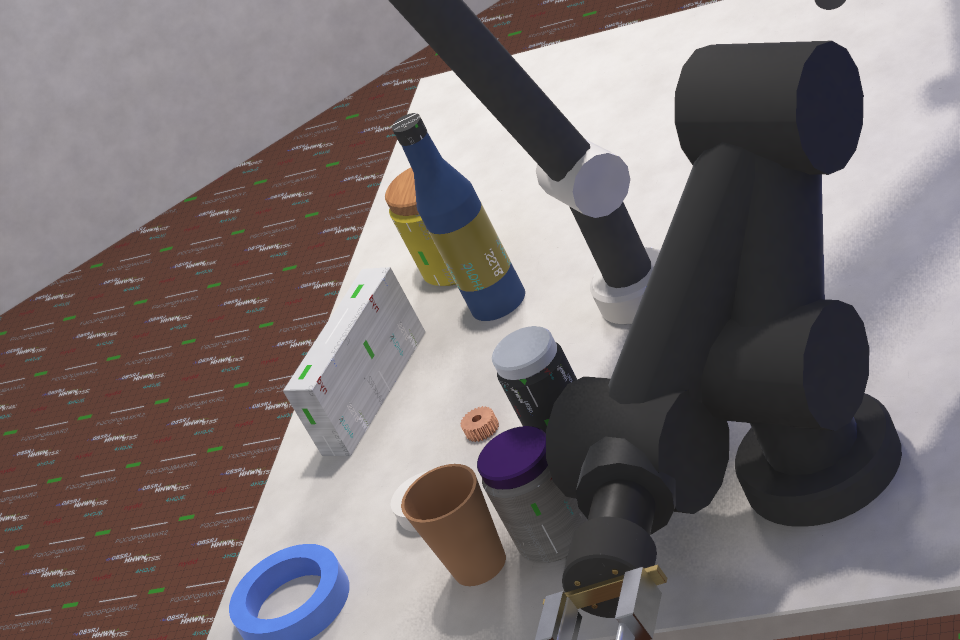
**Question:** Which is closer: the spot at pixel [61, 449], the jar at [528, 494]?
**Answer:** jar at [528, 494]

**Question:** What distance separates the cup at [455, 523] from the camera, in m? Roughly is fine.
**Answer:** 1.9

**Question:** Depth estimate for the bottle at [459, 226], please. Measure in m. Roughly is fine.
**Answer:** 2.2

